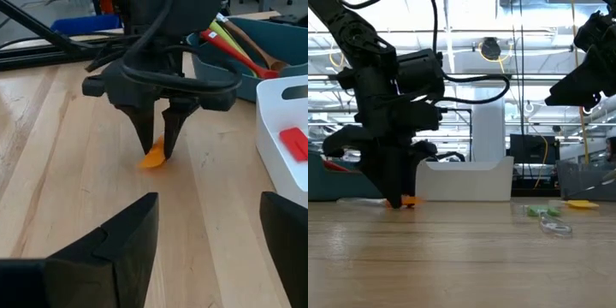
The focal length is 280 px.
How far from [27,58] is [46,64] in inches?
1.65

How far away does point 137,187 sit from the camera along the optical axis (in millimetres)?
334

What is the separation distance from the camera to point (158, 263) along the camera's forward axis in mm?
259

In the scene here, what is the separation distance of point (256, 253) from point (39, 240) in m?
0.220

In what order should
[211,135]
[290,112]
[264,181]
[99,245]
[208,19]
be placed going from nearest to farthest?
1. [99,245]
2. [208,19]
3. [264,181]
4. [290,112]
5. [211,135]

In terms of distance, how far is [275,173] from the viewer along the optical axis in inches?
11.17

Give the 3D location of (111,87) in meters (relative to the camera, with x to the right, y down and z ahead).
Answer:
(-0.040, -0.065, 0.275)

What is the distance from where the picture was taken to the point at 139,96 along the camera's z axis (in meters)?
0.266

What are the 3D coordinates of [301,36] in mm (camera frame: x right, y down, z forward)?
(239, -191, 423)

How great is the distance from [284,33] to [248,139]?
21.7 cm

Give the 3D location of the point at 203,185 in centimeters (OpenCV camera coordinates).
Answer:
(5.9, 3.7, 31.8)

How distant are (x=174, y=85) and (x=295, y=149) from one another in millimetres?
187

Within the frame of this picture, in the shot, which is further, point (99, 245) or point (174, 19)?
point (174, 19)

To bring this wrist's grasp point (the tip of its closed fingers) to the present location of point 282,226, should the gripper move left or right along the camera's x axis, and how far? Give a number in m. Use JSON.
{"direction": "right", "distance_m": 0.018}

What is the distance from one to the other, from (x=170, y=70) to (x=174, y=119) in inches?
2.13

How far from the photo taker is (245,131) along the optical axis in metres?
0.379

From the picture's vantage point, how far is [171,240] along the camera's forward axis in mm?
274

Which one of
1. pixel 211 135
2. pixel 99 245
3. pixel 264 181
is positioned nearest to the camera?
pixel 99 245

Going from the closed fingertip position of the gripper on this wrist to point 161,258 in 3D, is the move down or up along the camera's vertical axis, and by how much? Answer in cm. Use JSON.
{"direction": "down", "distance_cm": 8.0}

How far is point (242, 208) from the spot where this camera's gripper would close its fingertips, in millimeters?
199

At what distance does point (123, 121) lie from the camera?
0.437 metres

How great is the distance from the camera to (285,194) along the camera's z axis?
0.257 metres

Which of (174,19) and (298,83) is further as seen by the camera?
(298,83)

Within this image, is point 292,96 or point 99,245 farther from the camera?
point 292,96

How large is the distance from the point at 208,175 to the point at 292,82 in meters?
0.154

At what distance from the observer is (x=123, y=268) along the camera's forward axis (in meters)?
0.064

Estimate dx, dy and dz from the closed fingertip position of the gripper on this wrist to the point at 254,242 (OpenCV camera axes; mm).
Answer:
(76, 67, 151)
